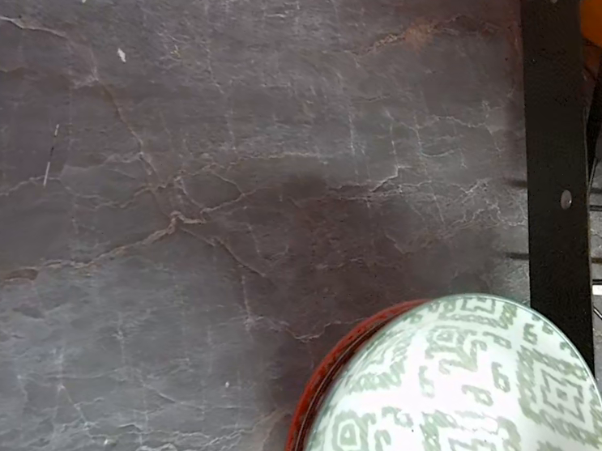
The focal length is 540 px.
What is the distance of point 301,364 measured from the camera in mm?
258

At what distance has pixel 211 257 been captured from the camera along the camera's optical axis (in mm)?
262

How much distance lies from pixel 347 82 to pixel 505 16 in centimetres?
10.6

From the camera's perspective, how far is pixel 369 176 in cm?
27.5

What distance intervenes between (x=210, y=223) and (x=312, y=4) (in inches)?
4.56

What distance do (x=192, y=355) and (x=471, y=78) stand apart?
0.192m

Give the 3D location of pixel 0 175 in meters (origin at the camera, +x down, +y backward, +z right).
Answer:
(-0.019, -0.258, -0.114)

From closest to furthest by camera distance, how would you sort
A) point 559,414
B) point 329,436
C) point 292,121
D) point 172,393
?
1. point 329,436
2. point 559,414
3. point 172,393
4. point 292,121

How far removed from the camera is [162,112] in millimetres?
269

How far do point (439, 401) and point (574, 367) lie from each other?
0.052 metres

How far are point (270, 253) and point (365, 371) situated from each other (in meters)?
0.102

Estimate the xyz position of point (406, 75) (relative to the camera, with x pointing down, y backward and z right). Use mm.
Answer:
(-74, -286, 57)

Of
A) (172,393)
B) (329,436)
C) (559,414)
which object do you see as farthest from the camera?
(172,393)

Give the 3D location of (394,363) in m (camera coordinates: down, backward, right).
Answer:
(0.044, -0.182, 0.032)

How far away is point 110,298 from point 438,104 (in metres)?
0.176

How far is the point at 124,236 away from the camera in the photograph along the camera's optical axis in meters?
0.259

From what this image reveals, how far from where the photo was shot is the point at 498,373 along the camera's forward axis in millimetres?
201

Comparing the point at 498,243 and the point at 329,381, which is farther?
the point at 498,243

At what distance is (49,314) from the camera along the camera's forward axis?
25.2 cm

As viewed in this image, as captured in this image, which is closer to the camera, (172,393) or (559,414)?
(559,414)

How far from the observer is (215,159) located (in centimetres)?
26.8

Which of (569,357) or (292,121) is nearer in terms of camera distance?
(569,357)

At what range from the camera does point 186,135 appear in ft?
0.881
